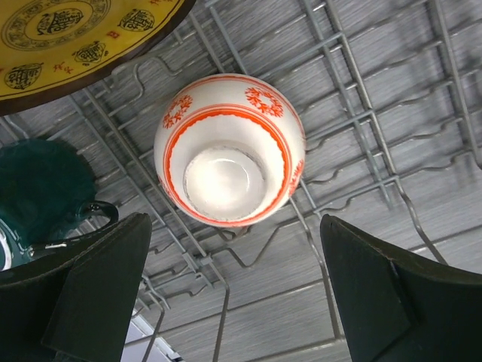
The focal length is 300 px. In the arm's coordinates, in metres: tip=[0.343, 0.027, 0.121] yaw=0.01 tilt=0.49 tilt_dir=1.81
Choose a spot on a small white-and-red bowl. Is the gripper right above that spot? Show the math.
Small white-and-red bowl: pixel (230, 142)
Where the gripper would land: (240, 196)
Gap right in the picture ~ -0.007 m
Gap up in the picture ~ 0.030 m
Picture right, in the arm's axes = (cos(yaw), sin(yaw)) = (cos(0.01), sin(0.01)) = (1.000, 0.010)
Picture up, in the arm's axes = (-sin(yaw), cos(yaw)) = (-0.010, 1.000)
Move = gap right * picture right + gap up * picture up = -0.007 * (1.000, 0.010) + 0.030 * (-0.010, 1.000) = (-0.007, 0.030) m
Target = tip + move = (0.343, 0.027) + (-0.007, 0.030) = (0.336, 0.057) m
Length of the move = sqrt((-0.007)**2 + 0.030**2) = 0.031 m
Lined up (within 0.02 m)? 0.031 >= 0.02, so no
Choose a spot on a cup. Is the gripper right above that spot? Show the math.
Cup: pixel (47, 186)
Where the gripper would land: (240, 196)
Gap right in the picture ~ -0.147 m
Gap up in the picture ~ -0.013 m, ignoring height (the point only appears above the landing spot because of the viewpoint)
Picture right, in the arm's axes = (cos(yaw), sin(yaw)) = (cos(0.01), sin(0.01)) = (1.000, 0.010)
Picture up, in the arm's axes = (-sin(yaw), cos(yaw)) = (-0.010, 1.000)
Move = gap right * picture right + gap up * picture up = -0.147 * (1.000, 0.010) + (-0.013) * (-0.010, 1.000) = (-0.147, -0.014) m
Target = tip + move = (0.343, 0.027) + (-0.147, -0.014) = (0.196, 0.013) m
Length of the move = sqrt((-0.147)**2 + (-0.014)**2) = 0.148 m
Lined up (within 0.02 m)? 0.148 >= 0.02, so no
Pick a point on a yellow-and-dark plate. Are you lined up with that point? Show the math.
Yellow-and-dark plate: pixel (61, 45)
Where the gripper would land: (240, 196)
Gap right in the picture ~ -0.109 m
Gap up in the picture ~ 0.081 m
Picture right, in the arm's axes = (cos(yaw), sin(yaw)) = (cos(0.01), sin(0.01)) = (1.000, 0.010)
Picture up, in the arm's axes = (-sin(yaw), cos(yaw)) = (-0.010, 1.000)
Move = gap right * picture right + gap up * picture up = -0.109 * (1.000, 0.010) + 0.081 * (-0.010, 1.000) = (-0.110, 0.080) m
Target = tip + move = (0.343, 0.027) + (-0.110, 0.080) = (0.233, 0.107) m
Length of the move = sqrt((-0.110)**2 + 0.080**2) = 0.136 m
Lined up (within 0.02 m)? 0.136 >= 0.02, so no
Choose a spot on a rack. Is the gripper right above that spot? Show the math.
Rack: pixel (196, 259)
Where the gripper would land: (240, 196)
Gap right in the picture ~ -0.052 m
Gap up in the picture ~ -0.109 m
Picture right, in the arm's axes = (cos(yaw), sin(yaw)) = (cos(0.01), sin(0.01)) = (1.000, 0.010)
Picture up, in the arm's axes = (-sin(yaw), cos(yaw)) = (-0.010, 1.000)
Move = gap right * picture right + gap up * picture up = -0.052 * (1.000, 0.010) + (-0.109) * (-0.010, 1.000) = (-0.051, -0.110) m
Target = tip + move = (0.343, 0.027) + (-0.051, -0.110) = (0.292, -0.083) m
Length of the move = sqrt((-0.051)**2 + (-0.110)**2) = 0.121 m
Lined up (within 0.02 m)? 0.121 >= 0.02, so no
